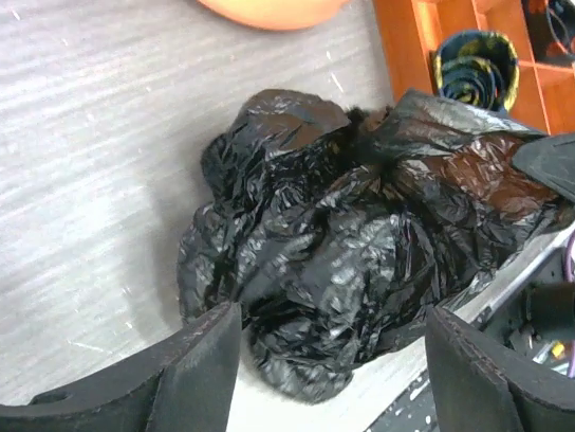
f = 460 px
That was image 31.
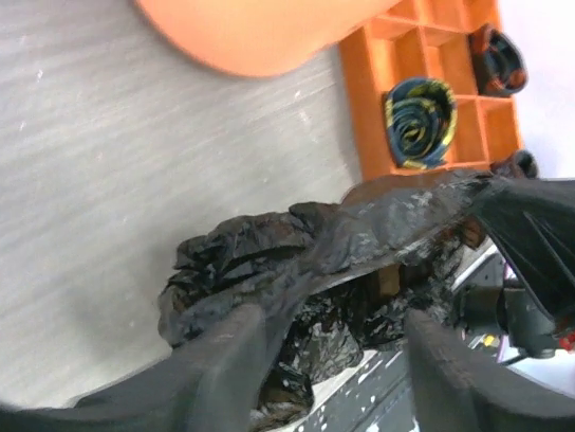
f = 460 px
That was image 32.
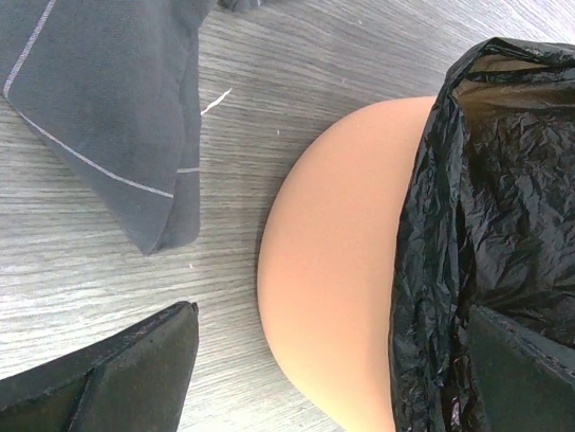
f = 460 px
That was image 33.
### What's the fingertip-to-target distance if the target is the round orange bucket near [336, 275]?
45mm

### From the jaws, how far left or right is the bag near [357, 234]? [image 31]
right by 12mm

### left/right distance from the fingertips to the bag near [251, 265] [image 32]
left by 39mm

